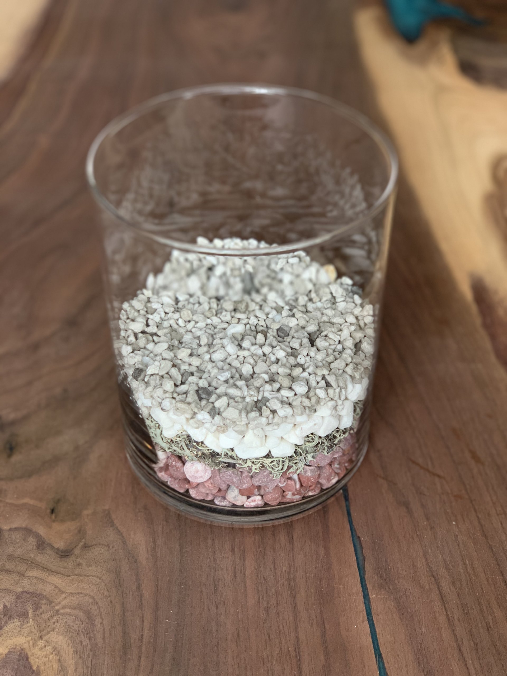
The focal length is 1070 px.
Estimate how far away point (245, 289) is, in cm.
49.3
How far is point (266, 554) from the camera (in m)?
0.427
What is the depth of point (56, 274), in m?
0.554
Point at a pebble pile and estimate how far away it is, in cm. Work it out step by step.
Pixel: (246, 353)
Endpoints: (120, 360), (372, 347)
Size in the image = sqrt((372 - 120)**2 + (360 - 347)**2) = 252 px
Real size ~ 9.8 cm
Distance = focal length * real size / size in the image = 1070 * 9.8 / 252 = 41.6 cm
